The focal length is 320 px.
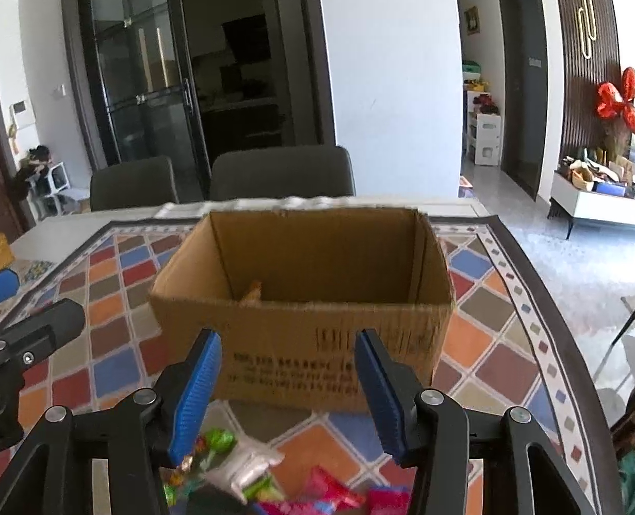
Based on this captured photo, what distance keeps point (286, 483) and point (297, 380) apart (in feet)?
0.325

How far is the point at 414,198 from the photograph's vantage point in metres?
0.714

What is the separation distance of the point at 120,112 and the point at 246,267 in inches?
72.56

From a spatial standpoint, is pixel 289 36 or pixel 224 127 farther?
pixel 224 127

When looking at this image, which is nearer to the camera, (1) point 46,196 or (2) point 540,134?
(1) point 46,196

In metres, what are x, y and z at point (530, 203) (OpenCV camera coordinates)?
(1.876, -0.452, 2.311)

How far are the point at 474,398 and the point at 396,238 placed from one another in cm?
19.2

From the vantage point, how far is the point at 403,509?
18.6 centimetres

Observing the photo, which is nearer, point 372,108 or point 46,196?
point 372,108

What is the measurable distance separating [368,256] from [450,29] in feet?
4.287

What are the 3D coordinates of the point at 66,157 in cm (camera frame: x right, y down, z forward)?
(-168.3, -67.8, 158.2)

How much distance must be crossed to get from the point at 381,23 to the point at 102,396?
1494 mm

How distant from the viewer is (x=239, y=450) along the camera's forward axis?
0.762 ft

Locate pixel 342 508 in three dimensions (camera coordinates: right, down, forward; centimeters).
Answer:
(2.5, 19.7, 19.3)

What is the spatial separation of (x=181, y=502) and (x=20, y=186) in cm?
239.7

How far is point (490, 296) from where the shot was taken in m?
0.405

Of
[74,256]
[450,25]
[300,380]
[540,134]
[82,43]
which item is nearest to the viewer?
[300,380]

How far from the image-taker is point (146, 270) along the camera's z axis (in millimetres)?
532

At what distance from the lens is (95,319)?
41.3cm

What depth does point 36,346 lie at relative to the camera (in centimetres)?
8.4

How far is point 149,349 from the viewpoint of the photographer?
36.5cm

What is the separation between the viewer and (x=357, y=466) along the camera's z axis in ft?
0.779

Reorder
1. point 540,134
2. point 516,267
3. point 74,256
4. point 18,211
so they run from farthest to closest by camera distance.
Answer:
point 540,134 > point 18,211 > point 74,256 > point 516,267
